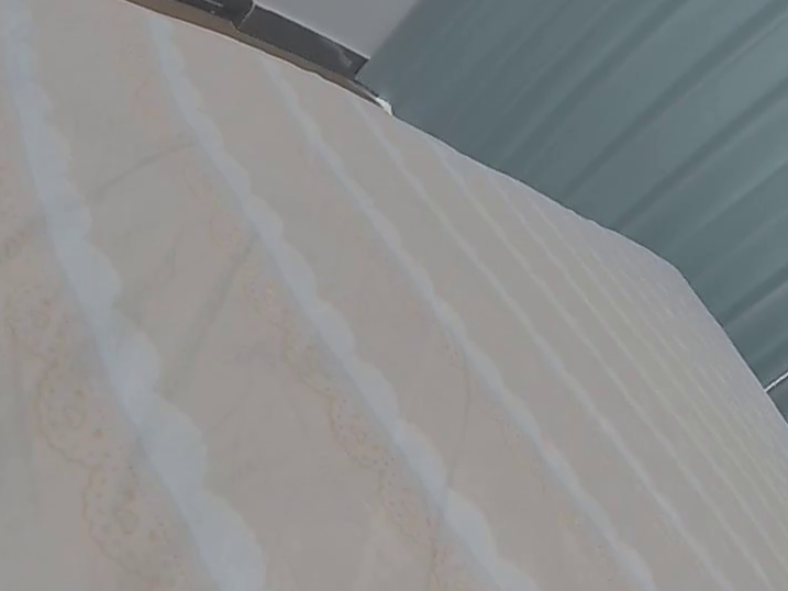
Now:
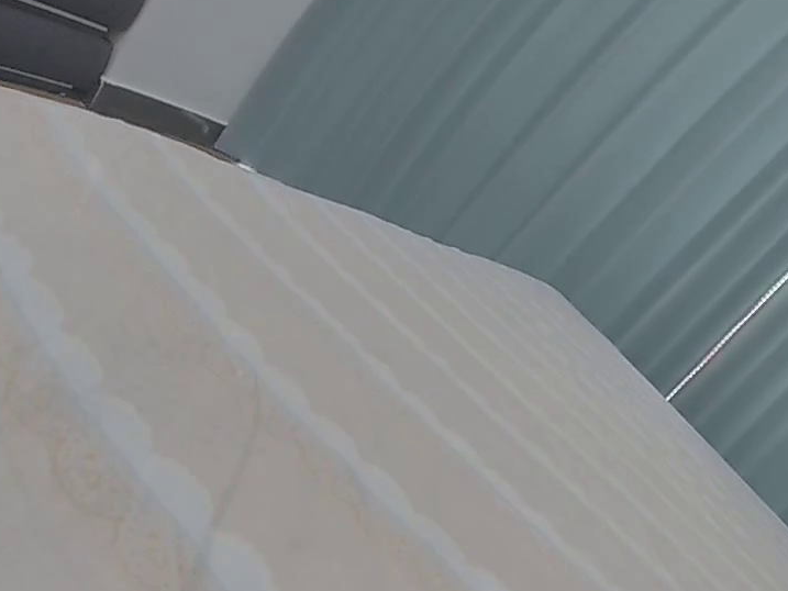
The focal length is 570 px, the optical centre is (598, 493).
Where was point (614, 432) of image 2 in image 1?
[724, 427]
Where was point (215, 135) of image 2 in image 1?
[357, 68]
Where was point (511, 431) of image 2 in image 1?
[647, 420]
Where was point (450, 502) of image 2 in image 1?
[605, 483]
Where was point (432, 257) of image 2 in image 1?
[576, 234]
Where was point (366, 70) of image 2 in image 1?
[512, 26]
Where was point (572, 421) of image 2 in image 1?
[691, 413]
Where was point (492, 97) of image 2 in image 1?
[636, 69]
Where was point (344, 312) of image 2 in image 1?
[518, 292]
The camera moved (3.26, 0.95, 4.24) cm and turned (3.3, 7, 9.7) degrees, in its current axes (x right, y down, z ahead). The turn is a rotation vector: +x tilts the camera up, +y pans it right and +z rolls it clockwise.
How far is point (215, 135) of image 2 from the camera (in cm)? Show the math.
Same point in image 1: (357, 68)
Lens distortion: too large to triangulate
Estimated depth ~ 145.6 cm
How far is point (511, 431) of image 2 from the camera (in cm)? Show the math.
Same point in image 1: (647, 420)
Lens distortion: small
Corrected for the turn = (647, 420) rotated by (-3.3, -7, -9.7) degrees = (567, 452)
Parallax in x = 567 - 511 = 56 px
Pixels from centre = 567 - 598 = -31 px
Depth = (focal length * move right - pixels from centre * move ahead) / parallax = (570 * 3.26 - (-31) * 4.24) / 56 = (1858.2 - (-131.44)) / 56 = 1989.64 / 56 = 35.5 cm
